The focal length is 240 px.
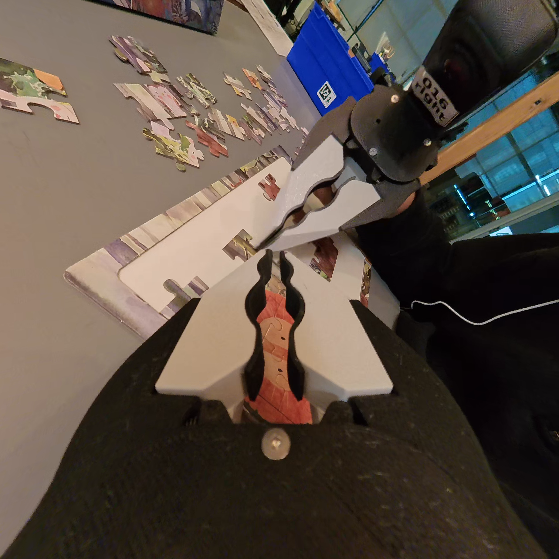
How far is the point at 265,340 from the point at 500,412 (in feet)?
0.696

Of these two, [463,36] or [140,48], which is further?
[140,48]

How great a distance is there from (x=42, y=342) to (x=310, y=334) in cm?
10.5

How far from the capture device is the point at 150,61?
0.212 metres

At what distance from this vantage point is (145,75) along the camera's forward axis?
0.671 feet

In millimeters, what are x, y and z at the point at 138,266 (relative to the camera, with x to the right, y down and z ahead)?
(-78, -7, 134)

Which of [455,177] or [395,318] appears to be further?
[455,177]

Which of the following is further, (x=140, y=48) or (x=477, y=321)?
(x=477, y=321)

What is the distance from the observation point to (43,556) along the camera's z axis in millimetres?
39

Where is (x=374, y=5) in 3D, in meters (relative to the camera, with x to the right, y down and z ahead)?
(1.673, -4.831, 4.258)

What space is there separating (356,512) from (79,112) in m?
0.223

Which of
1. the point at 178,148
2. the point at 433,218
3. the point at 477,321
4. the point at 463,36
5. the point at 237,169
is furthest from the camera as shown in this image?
the point at 433,218

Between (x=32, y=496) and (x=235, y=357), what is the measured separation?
82 millimetres

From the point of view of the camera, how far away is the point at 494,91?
119mm

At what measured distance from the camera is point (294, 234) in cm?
18.5

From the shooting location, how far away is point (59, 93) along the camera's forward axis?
5.69 inches

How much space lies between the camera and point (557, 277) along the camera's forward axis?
23.9 cm

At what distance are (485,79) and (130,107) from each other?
0.220 metres

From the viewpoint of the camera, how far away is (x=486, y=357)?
0.243 m

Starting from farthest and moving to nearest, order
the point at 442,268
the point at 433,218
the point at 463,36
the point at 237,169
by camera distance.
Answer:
the point at 442,268 > the point at 433,218 > the point at 237,169 > the point at 463,36

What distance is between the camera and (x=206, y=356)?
0.240 feet

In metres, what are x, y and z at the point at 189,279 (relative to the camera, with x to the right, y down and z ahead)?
(-0.056, 0.000, 0.153)
